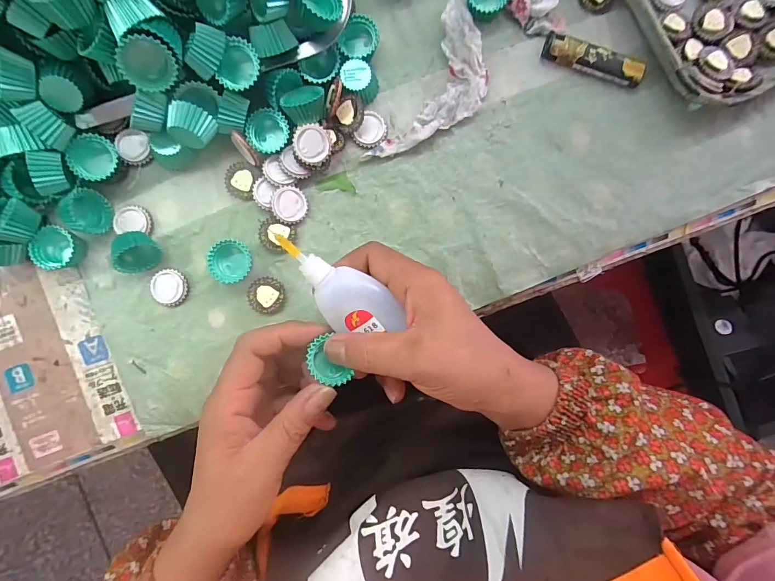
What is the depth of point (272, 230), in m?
0.29
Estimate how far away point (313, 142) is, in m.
0.28
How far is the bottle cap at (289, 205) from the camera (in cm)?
29.1
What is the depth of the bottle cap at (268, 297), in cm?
29.5
